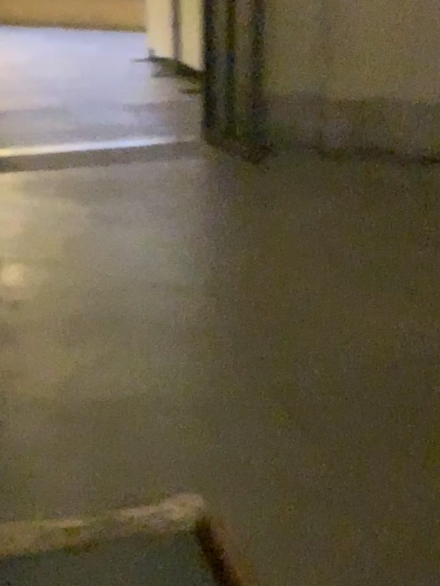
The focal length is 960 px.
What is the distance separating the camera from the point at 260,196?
16.4ft

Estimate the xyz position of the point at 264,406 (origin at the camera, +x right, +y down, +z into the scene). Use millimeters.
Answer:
(129, 332, 2817)

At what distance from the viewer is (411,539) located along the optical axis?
2.19m

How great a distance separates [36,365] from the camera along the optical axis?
3070mm

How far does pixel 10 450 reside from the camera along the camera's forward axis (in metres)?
2.57

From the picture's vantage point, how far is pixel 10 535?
214 centimetres

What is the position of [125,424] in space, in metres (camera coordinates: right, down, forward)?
(-0.27, 0.37, 2.72)

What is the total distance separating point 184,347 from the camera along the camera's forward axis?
321 centimetres

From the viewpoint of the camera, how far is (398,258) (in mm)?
4043

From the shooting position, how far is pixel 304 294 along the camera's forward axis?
3.66m

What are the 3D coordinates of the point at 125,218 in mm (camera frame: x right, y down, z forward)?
(-455, -359, 4625)

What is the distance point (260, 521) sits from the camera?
226cm
